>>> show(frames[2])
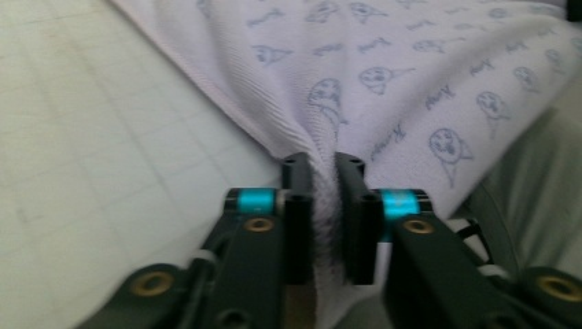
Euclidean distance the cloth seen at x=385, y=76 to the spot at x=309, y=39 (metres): 0.047
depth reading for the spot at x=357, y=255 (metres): 0.078
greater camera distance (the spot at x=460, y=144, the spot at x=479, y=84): spot at x=479, y=84
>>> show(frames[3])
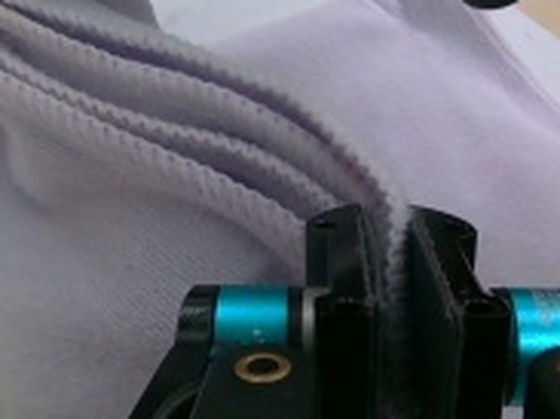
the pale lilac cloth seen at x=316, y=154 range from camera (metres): 0.101
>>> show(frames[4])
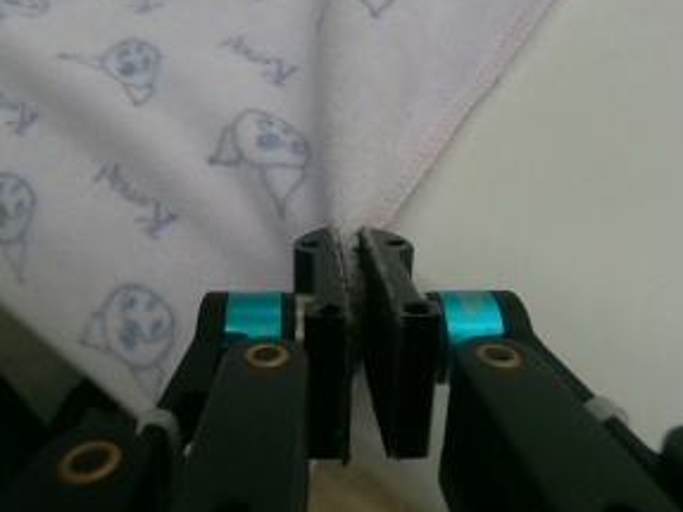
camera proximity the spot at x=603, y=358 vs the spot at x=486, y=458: spot at x=486, y=458
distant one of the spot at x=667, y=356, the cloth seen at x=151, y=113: cloth seen at x=151, y=113
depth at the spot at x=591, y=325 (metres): 0.112
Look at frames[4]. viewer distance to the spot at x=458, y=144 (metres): 0.117
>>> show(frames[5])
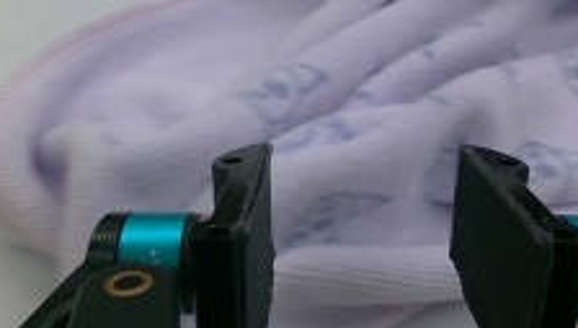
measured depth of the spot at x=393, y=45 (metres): 0.179
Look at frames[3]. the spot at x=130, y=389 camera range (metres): 0.147
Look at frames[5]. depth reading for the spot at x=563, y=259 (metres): 0.070
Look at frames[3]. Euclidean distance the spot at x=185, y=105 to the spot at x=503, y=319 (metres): 0.056
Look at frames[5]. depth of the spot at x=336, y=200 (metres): 0.127
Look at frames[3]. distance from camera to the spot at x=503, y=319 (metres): 0.074
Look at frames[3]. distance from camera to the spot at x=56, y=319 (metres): 0.151
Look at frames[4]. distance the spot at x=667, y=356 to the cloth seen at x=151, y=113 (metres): 0.129
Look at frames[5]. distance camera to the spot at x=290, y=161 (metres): 0.124
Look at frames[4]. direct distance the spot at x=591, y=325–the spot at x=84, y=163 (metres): 0.123
